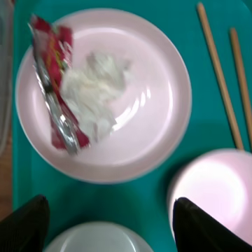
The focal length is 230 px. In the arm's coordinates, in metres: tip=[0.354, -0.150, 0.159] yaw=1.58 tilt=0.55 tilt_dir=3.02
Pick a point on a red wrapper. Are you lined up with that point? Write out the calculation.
Red wrapper: pixel (53, 77)
Going straight down, the gripper lands at: (100, 170)
Offset right in the picture ~ -0.048 m
Offset up in the picture ~ 0.090 m
Picture right, in the arm's axes = (cos(yaw), sin(yaw)) = (cos(1.58), sin(1.58)) = (-0.009, 1.000)
Picture up, in the arm's axes = (-sin(yaw), cos(yaw)) = (-1.000, -0.009)
Move = offset right * picture right + offset up * picture up = -0.048 * (-0.009, 1.000) + 0.090 * (-1.000, -0.009) = (-0.090, -0.049) m
Goal = tip + move = (0.354, -0.150) + (-0.090, -0.049) = (0.264, -0.199) m
Length of the move = sqrt((-0.090)**2 + (-0.049)**2) = 0.102 m
Lined up (within 0.02 m)? 0.102 >= 0.02, so no
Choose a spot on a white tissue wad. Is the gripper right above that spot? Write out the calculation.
White tissue wad: pixel (95, 92)
Going straight down, the gripper lands at: (100, 170)
Offset right in the picture ~ -0.008 m
Offset up in the picture ~ 0.086 m
Picture right, in the arm's axes = (cos(yaw), sin(yaw)) = (cos(1.58), sin(1.58)) = (-0.009, 1.000)
Picture up, in the arm's axes = (-sin(yaw), cos(yaw)) = (-1.000, -0.009)
Move = offset right * picture right + offset up * picture up = -0.008 * (-0.009, 1.000) + 0.086 * (-1.000, -0.009) = (-0.086, -0.009) m
Goal = tip + move = (0.354, -0.150) + (-0.086, -0.009) = (0.268, -0.159) m
Length of the move = sqrt((-0.086)**2 + (-0.009)**2) = 0.086 m
Lined up (within 0.02 m)? 0.086 >= 0.02, so no
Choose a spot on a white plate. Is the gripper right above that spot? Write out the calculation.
White plate: pixel (154, 133)
Going straight down, the gripper lands at: (100, 170)
Offset right in the picture ~ 0.059 m
Offset up in the picture ~ 0.041 m
Picture right, in the arm's axes = (cos(yaw), sin(yaw)) = (cos(1.58), sin(1.58)) = (-0.009, 1.000)
Picture up, in the arm's axes = (-sin(yaw), cos(yaw)) = (-1.000, -0.009)
Move = offset right * picture right + offset up * picture up = 0.059 * (-0.009, 1.000) + 0.041 * (-1.000, -0.009) = (-0.042, 0.059) m
Goal = tip + move = (0.354, -0.150) + (-0.042, 0.059) = (0.312, -0.091) m
Length of the move = sqrt((-0.042)**2 + 0.059**2) = 0.072 m
Lined up (within 0.02 m)? 0.072 >= 0.02, so no
